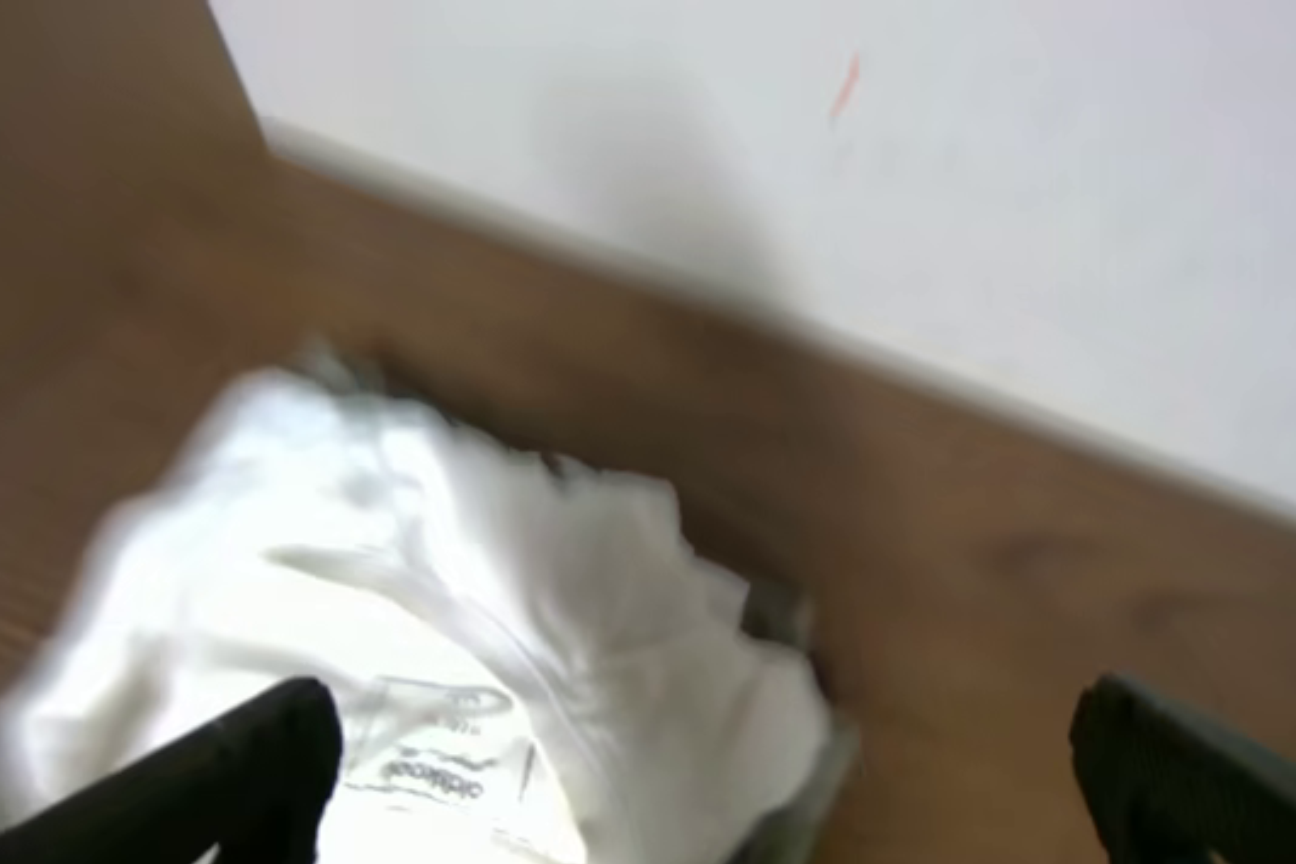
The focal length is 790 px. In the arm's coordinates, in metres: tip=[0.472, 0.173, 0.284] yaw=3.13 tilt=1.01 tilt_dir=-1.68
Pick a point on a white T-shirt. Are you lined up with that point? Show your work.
White T-shirt: at (464, 605)
Spot straight below the gripper: (610, 840)
Error right in the image ≈ -0.059 m
Error up in the image ≈ 0.076 m
Image right, in the arm's axes = (cos(yaw), sin(yaw)) = (cos(3.13), sin(3.13)) = (-1.000, 0.012)
Image up, in the arm's axes = (-sin(yaw), cos(yaw)) = (-0.012, -1.000)
Move = error right · image right + error up · image up = -0.059 · (-1.000, 0.012) + 0.076 · (-0.012, -1.000) = (0.058, -0.077) m
New position = tip + move = (0.472, 0.173) + (0.058, -0.077) = (0.530, 0.096) m
Distance to move = √(0.058² + (-0.077)²) = 0.096 m
Lined up (within 0.02 m)? 0.096 ≥ 0.02, so no
